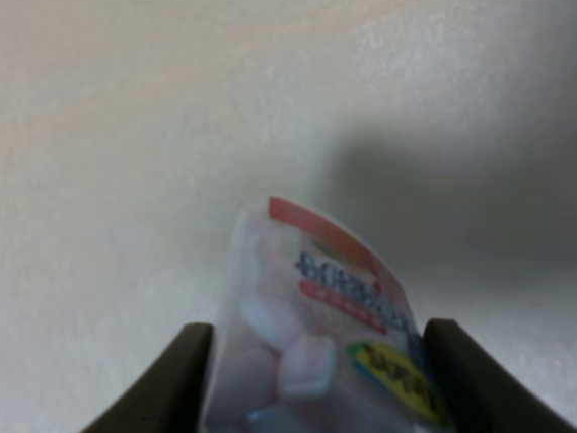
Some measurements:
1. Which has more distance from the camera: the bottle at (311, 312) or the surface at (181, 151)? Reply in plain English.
Of the surface at (181, 151) and the bottle at (311, 312), the one with the larger depth is the surface at (181, 151).
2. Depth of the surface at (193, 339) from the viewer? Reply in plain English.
The surface at (193, 339) appears at a camera distance of 111 mm.
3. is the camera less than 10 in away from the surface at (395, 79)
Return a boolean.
True
